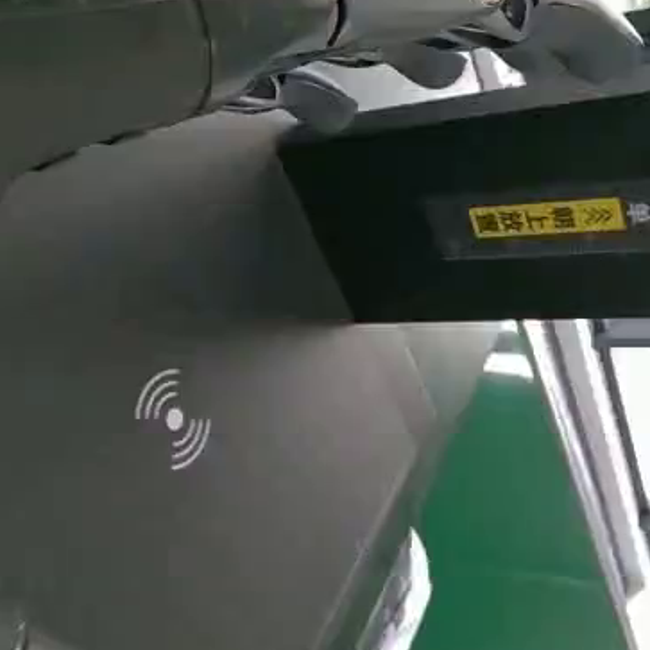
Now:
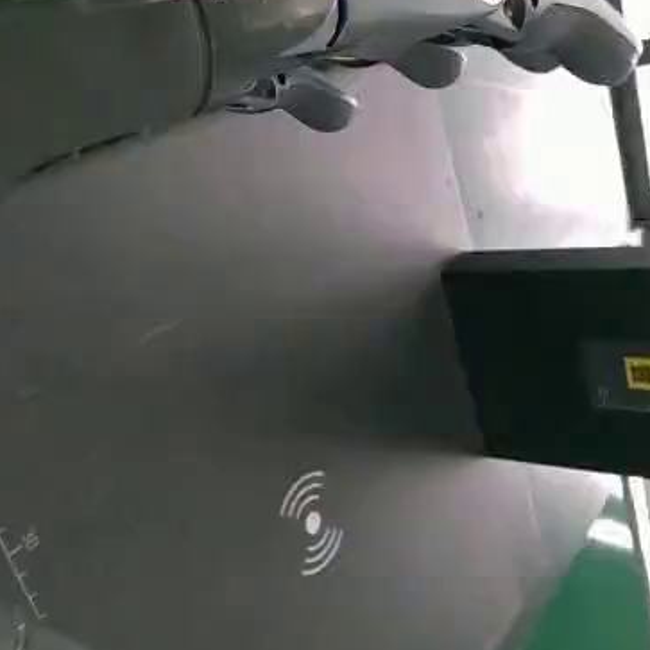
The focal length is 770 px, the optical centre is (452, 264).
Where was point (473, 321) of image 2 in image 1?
[317, 192]
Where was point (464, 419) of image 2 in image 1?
[329, 292]
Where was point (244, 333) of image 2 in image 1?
[54, 245]
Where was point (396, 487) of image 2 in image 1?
[263, 369]
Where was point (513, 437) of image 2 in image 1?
[377, 301]
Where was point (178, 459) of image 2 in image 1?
[1, 384]
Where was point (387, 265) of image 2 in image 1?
[213, 149]
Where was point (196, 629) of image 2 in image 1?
[61, 541]
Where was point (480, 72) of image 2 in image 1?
out of view
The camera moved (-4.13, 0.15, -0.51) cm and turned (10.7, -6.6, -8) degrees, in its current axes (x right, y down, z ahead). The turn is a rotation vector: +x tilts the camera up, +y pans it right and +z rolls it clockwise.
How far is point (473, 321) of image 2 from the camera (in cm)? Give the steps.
In image 1: (317, 192)
Lens distortion: small
Without the rotation = (317, 192) rotated by (-10.7, 6.6, 8) degrees = (408, 324)
Shift in x = 408 - 473 = -65 px
Pixels from centre = 408 - 452 = -44 px
Depth = (focal length * move right - pixels from centre * move ahead) / shift = (770 * (-4.13) - (-44) * (-0.51)) / (-65) = (-3180.1 - 22.44) / (-65) = -3202.54 / (-65) = 49.3 cm
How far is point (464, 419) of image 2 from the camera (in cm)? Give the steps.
In image 1: (329, 292)
Lens distortion: small
Without the rotation = (329, 292) rotated by (-10.7, 6.6, 8) degrees = (404, 426)
Shift in x = 404 - 464 = -60 px
Pixels from centre = 404 - 452 = -48 px
Depth = (focal length * move right - pixels from centre * move ahead) / shift = (770 * (-4.13) - (-48) * (-0.51)) / (-60) = (-3180.1 - 24.48) / (-60) = -3204.58 / (-60) = 53.4 cm
